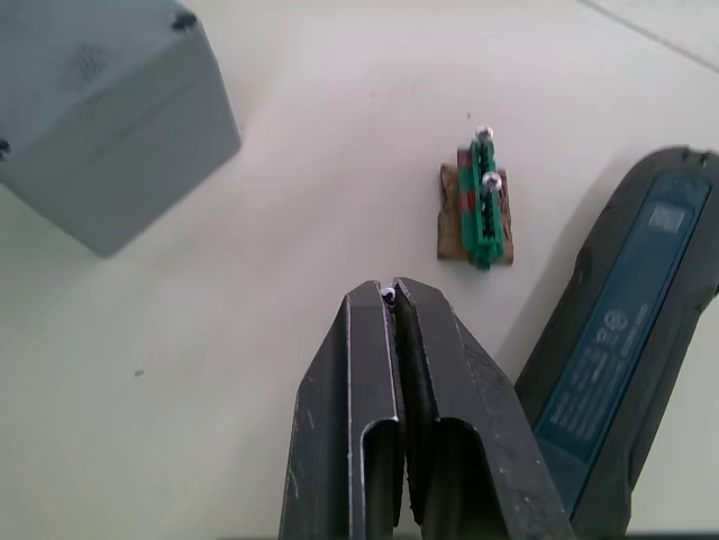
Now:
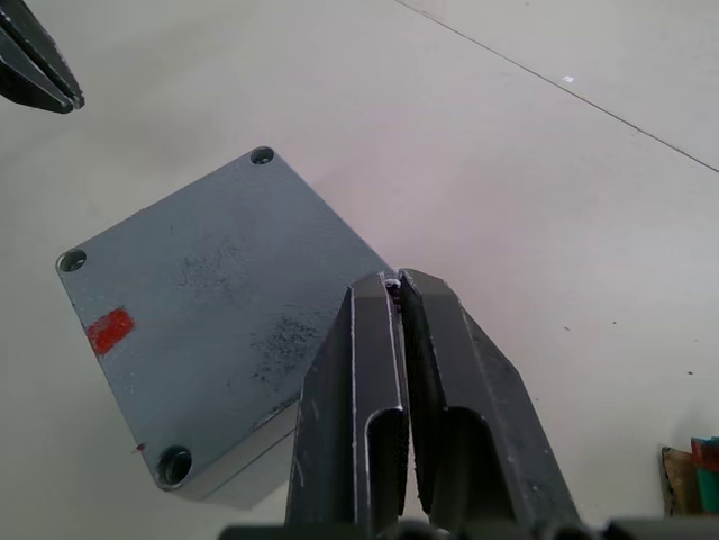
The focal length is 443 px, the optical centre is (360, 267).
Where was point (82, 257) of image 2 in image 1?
out of view
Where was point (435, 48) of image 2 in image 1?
out of view
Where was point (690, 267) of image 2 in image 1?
[482, 33]
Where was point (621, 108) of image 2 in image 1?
out of view
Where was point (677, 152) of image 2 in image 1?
out of view
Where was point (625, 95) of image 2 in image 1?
out of view
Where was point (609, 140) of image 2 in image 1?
out of view
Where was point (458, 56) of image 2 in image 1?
out of view
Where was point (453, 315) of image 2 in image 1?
on the gripper
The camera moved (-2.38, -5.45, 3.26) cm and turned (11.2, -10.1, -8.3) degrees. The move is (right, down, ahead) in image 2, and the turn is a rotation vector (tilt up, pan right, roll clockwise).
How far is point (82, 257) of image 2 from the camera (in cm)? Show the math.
Same point in image 1: out of view, so can't triangulate
Depth ≈ 12.5 cm
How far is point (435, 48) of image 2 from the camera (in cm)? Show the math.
Same point in image 1: out of view, so can't triangulate
Depth ≈ 26.1 cm
